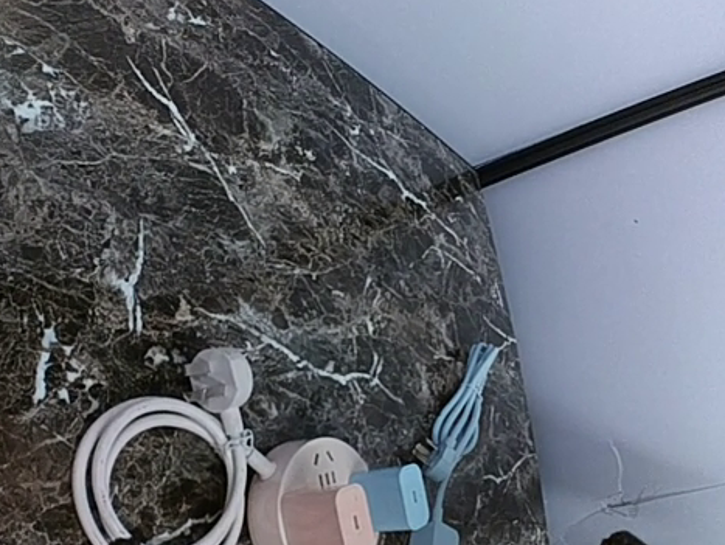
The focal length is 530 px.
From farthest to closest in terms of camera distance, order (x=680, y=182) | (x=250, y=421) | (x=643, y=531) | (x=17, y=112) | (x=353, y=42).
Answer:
(x=680, y=182) → (x=643, y=531) → (x=353, y=42) → (x=250, y=421) → (x=17, y=112)

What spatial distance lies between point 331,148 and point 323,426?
0.269 m

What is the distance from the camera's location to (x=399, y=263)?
0.554 m

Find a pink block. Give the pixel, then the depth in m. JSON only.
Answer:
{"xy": [326, 527], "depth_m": 0.263}

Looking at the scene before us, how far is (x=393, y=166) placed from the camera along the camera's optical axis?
616mm

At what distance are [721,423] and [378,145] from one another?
24.57 inches

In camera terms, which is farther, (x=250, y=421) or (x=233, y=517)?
(x=250, y=421)

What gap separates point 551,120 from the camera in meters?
0.823

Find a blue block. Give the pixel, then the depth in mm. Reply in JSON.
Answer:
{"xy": [395, 497], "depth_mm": 314}

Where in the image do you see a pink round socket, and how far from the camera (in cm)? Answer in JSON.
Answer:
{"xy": [291, 479], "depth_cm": 29.7}

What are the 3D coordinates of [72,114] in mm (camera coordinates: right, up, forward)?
(-174, 96, 279)

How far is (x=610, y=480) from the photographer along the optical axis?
71.6 centimetres

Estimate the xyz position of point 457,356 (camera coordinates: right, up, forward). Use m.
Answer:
(0.109, -0.096, 0.601)

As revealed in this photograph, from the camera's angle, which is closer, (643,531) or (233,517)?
(233,517)

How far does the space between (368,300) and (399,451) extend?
0.138m

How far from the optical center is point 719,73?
0.707m

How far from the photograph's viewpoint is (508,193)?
935 mm

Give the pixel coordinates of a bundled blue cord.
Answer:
(457, 413)

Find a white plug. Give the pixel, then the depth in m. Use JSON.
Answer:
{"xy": [222, 374], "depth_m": 0.282}

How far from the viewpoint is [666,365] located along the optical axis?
27.85 inches

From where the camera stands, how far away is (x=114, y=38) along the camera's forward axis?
320 millimetres

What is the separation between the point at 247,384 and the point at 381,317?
0.727 ft
